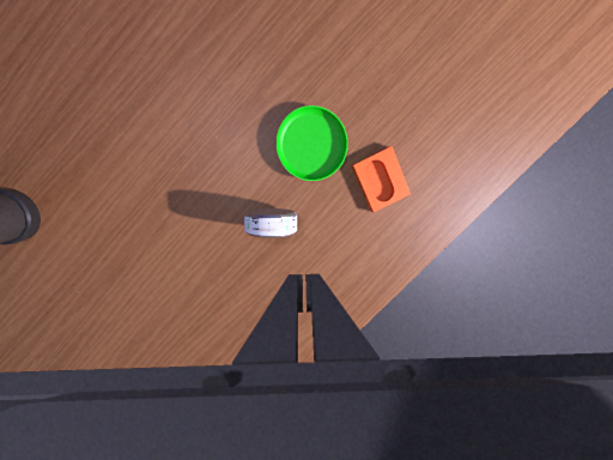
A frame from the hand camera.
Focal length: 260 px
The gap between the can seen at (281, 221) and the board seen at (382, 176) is 12.6cm.
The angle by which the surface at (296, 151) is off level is 0°.
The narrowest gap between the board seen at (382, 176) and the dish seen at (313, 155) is 1.9cm.
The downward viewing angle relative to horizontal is 77°.
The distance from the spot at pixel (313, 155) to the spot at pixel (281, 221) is 13.8cm.
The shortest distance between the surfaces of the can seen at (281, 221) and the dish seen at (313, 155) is 5.5cm.
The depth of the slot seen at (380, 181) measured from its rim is 1.2cm.
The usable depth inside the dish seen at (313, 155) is 1.4cm.
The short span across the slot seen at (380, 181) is 3.7cm.
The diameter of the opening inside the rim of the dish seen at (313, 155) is 11.5cm.
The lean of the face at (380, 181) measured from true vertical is 89°.
